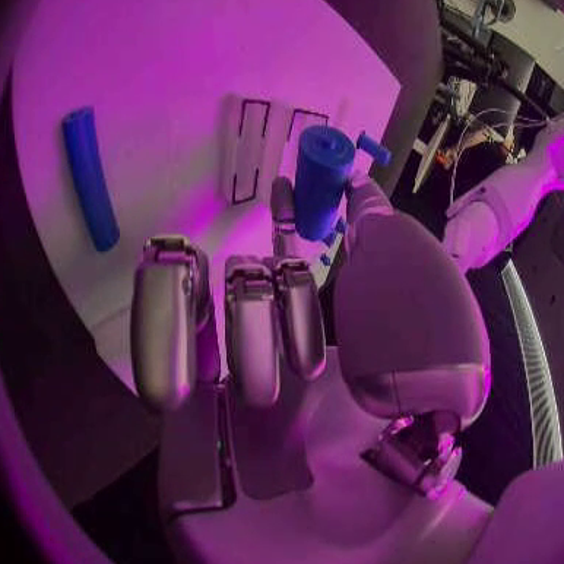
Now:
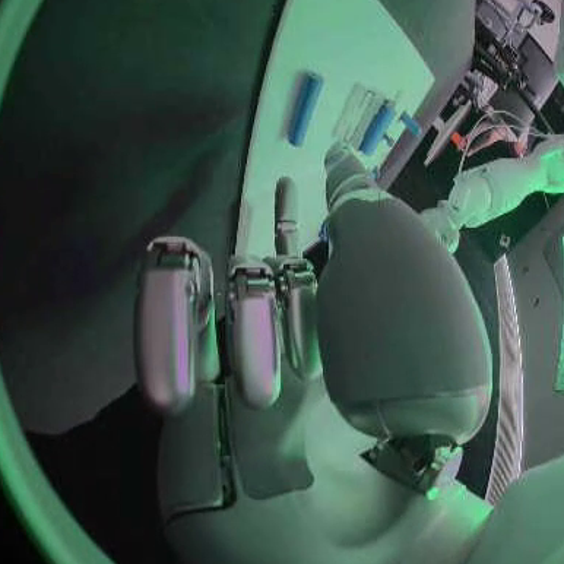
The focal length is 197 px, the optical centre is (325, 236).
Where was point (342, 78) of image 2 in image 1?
[180, 112]
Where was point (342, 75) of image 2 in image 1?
[177, 107]
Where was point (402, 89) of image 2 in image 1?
[347, 106]
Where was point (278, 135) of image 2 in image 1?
[95, 250]
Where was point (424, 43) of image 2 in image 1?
[364, 25]
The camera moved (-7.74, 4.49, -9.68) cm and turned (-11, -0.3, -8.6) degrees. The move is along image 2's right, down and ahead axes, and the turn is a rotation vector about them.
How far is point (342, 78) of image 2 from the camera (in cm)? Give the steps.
Same point in image 1: (180, 112)
Lens distortion: too large to triangulate
Estimated depth ≈ 15.9 cm
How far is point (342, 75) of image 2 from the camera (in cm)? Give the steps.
Same point in image 1: (177, 107)
Lens distortion: too large to triangulate
Estimated depth ≈ 15.6 cm
